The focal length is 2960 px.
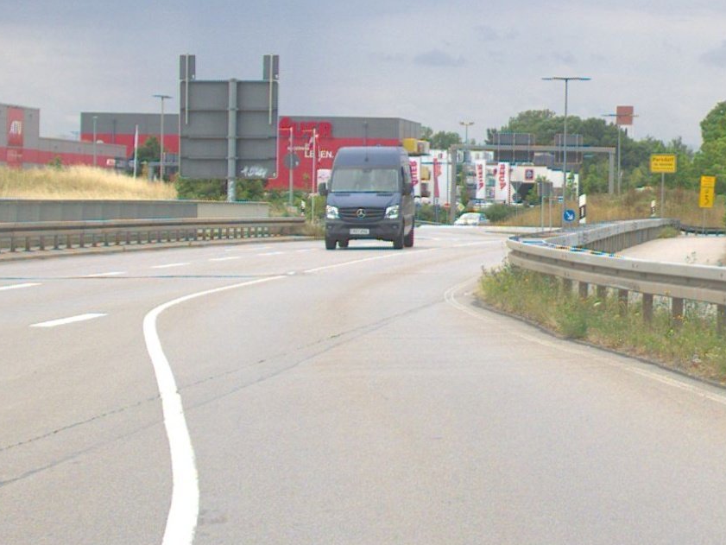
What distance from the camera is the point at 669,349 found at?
25357 millimetres

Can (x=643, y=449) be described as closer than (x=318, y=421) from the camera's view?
Yes

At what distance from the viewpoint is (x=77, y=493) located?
14456 millimetres

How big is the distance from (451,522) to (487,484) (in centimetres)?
173

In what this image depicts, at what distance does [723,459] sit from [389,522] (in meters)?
3.33

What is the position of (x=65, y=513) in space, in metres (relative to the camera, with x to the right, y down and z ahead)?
(-1.35, 1.09, 13.57)

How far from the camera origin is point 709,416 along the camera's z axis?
1875 cm

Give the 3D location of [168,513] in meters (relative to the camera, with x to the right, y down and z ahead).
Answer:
(-0.88, 1.09, 13.55)

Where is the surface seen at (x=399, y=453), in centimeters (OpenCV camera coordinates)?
(20, 99, 1642)

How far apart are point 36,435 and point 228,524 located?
15.6ft

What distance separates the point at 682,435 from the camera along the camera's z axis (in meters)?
17.4

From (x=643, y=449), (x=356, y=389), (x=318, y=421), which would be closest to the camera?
(x=643, y=449)

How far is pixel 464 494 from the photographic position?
1425 centimetres

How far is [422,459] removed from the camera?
1599cm

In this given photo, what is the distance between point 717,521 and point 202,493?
8.69ft

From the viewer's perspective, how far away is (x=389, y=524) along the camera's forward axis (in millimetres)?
12930

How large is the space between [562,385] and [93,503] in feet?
26.1

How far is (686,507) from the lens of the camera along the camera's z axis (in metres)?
13.7

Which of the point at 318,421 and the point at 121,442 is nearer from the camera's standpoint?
the point at 121,442

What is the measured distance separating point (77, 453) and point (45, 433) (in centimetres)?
149

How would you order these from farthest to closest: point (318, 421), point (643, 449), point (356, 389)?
point (356, 389) → point (318, 421) → point (643, 449)

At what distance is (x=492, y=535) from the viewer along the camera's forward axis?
1267 cm
